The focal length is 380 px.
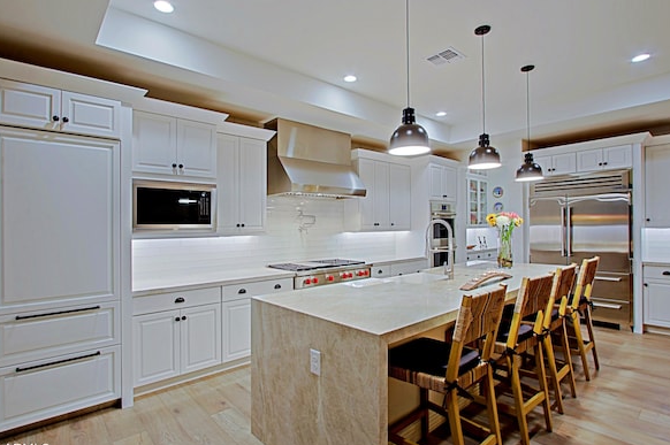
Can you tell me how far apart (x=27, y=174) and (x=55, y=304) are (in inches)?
34.7

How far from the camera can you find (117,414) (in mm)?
2716

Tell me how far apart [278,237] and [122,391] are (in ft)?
7.53

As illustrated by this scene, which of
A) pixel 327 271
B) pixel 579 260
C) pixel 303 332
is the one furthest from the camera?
pixel 579 260

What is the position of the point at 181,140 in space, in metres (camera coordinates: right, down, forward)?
(-1.40, -0.74, 3.44)

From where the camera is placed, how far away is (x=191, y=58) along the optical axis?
119 inches

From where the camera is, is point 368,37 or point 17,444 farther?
point 368,37

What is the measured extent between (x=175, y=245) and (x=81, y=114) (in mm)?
1536

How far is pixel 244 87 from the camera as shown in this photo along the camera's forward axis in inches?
134

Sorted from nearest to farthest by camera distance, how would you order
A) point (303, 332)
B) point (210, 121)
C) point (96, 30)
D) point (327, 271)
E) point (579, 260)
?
1. point (303, 332)
2. point (96, 30)
3. point (210, 121)
4. point (327, 271)
5. point (579, 260)

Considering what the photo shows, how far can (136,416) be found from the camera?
2690 mm

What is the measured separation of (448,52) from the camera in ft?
11.1

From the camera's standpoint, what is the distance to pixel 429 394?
248 cm

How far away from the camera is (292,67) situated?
3624mm

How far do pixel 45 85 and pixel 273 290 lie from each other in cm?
243

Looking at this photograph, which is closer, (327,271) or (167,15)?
(167,15)

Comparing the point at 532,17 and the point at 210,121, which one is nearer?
the point at 532,17

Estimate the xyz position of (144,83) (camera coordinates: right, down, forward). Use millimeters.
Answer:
(-1646, -1202, 3273)

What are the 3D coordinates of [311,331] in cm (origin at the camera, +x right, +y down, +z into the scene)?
(-12, 57, 197)

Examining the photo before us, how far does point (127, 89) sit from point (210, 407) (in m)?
2.44

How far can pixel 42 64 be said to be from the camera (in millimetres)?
2829

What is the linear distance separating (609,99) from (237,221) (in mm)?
4413

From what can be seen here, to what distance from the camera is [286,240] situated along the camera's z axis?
4691mm
